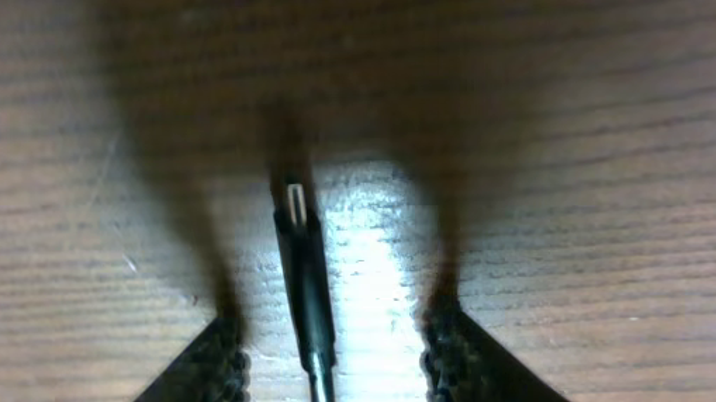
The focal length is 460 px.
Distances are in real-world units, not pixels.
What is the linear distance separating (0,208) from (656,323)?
12.7 centimetres

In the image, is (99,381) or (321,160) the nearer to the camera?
(321,160)

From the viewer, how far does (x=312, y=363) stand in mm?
88

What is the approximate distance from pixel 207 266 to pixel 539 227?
60 millimetres

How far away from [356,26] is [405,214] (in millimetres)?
33

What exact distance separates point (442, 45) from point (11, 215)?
0.08 m

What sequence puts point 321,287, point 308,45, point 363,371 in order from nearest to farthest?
point 308,45
point 321,287
point 363,371

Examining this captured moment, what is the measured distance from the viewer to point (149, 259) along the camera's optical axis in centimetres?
8.1

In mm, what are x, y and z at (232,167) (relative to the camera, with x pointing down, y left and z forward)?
(-5, 20, 71)

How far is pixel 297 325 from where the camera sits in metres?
0.09

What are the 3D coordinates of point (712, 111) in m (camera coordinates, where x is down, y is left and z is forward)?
(-0.013, -0.052, 0.071)

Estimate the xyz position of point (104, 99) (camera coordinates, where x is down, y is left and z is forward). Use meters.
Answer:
(-0.015, 0.037, 0.063)

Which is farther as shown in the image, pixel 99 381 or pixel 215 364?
pixel 99 381

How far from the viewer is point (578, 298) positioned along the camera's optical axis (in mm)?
93

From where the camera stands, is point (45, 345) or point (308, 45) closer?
point (308, 45)

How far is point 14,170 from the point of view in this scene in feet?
0.22

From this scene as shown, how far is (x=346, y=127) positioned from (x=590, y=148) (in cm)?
3.8

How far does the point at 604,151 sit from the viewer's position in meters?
0.07

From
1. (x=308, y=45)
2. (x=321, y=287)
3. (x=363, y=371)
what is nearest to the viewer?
(x=308, y=45)

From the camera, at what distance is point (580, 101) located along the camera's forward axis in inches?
2.71

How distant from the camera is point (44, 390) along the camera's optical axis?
0.10 metres

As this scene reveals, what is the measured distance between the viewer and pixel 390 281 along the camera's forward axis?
0.09 meters
